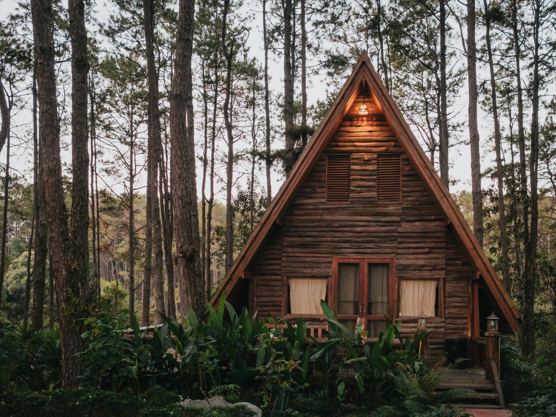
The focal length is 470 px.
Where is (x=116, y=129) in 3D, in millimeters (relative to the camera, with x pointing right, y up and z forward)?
(-9379, 4629, 27094)

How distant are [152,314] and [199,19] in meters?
26.0

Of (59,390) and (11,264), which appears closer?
(59,390)

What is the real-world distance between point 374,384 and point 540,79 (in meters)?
14.9

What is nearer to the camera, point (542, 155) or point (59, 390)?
point (59, 390)

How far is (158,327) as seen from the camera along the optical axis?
9.69 meters

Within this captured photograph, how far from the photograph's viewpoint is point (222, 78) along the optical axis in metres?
26.8

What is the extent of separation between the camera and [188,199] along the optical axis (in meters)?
10.0

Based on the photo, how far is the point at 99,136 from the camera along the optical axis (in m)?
26.7

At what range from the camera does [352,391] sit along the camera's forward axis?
25.8 ft

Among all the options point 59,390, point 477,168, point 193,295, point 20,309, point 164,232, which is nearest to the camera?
point 59,390

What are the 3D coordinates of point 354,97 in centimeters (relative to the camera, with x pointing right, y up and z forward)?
(176, 256, 1073)

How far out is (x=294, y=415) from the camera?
258 inches

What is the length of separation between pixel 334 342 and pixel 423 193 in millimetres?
4663

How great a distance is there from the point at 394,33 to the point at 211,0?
30.5ft

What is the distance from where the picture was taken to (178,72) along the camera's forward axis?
10289mm

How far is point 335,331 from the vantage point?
8.06 meters

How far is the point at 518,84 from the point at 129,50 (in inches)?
669

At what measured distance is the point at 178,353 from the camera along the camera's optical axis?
7840mm

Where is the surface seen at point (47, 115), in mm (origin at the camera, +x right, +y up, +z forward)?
(-4092, 1661, 8273)

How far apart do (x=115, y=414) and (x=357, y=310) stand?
585 centimetres

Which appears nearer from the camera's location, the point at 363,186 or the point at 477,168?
the point at 363,186

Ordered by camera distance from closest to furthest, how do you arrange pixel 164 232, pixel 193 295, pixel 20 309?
1. pixel 193 295
2. pixel 164 232
3. pixel 20 309
